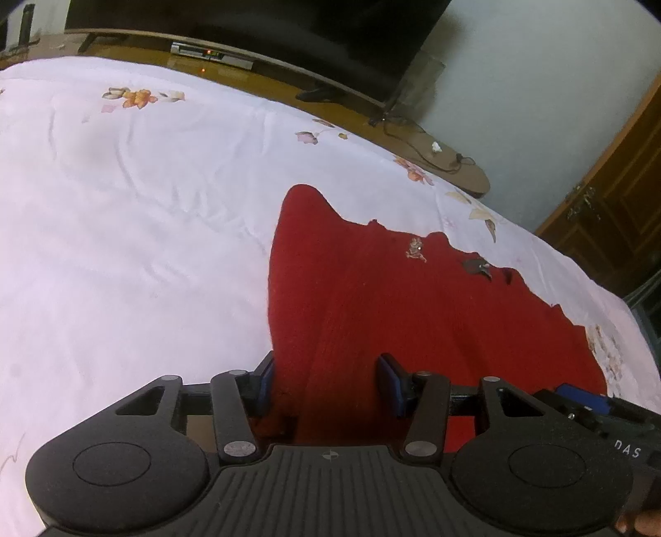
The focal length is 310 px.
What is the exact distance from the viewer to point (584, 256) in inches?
46.25

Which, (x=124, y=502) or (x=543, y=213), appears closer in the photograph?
(x=124, y=502)

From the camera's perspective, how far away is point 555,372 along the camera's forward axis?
0.805 ft

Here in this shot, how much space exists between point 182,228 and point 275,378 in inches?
5.04

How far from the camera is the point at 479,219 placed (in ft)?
1.45

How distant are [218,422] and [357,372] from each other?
8.6cm

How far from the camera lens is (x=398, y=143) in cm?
78.6

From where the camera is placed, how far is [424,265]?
25.6cm

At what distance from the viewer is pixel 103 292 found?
0.14 m

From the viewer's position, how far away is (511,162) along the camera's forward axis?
3.566 feet

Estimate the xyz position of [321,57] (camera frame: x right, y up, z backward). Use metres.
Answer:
(-0.027, 0.629, -0.687)

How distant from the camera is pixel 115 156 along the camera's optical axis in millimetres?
200

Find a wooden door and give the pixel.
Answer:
(612, 223)

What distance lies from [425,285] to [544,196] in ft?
4.56

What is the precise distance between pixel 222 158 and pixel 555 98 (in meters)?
1.33

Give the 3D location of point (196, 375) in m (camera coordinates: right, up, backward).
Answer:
(-0.067, -0.045, -0.140)

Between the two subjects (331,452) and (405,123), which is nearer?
(331,452)

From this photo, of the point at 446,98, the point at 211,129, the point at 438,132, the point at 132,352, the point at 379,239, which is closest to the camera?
the point at 132,352
